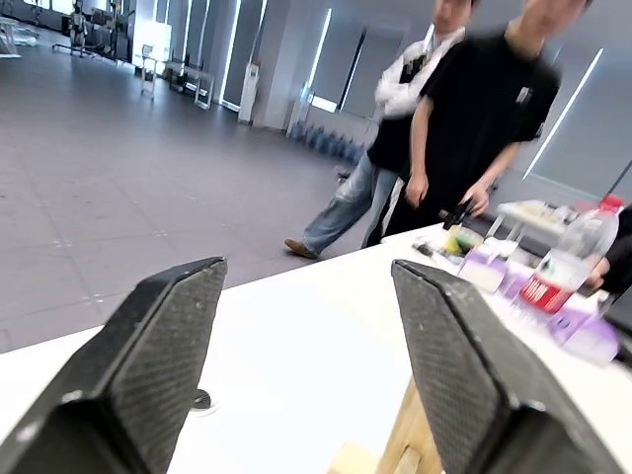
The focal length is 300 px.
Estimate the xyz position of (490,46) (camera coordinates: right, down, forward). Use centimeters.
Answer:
(57.8, -68.0, 98.8)

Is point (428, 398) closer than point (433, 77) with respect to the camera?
Yes

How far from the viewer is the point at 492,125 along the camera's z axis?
3.445ft

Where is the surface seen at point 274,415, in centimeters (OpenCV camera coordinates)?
(-4.5, 17.7, 32.7)

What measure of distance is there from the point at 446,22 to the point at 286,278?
4.259ft

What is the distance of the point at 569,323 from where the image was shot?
64.5 cm

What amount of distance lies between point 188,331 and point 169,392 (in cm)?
1.4

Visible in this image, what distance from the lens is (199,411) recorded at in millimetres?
304

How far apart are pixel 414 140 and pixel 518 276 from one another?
65.3 cm

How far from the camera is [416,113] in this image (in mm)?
1134

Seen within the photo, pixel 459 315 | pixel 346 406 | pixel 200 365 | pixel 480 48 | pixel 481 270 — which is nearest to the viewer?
pixel 459 315

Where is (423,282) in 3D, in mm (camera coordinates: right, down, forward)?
(28, 8, 76)

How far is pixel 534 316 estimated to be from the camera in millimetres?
681

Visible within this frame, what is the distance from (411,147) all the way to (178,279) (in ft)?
4.047

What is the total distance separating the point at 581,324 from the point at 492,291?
17.8 cm

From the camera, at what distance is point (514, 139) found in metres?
1.087

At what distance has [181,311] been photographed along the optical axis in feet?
0.231

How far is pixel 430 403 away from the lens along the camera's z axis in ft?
0.240

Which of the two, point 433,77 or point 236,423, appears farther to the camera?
point 433,77

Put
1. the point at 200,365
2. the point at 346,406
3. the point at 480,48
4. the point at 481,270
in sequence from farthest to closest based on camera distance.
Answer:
1. the point at 480,48
2. the point at 481,270
3. the point at 346,406
4. the point at 200,365

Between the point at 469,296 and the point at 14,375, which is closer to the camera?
the point at 469,296

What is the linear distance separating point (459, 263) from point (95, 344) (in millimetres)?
985

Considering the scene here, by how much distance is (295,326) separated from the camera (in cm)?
45.4
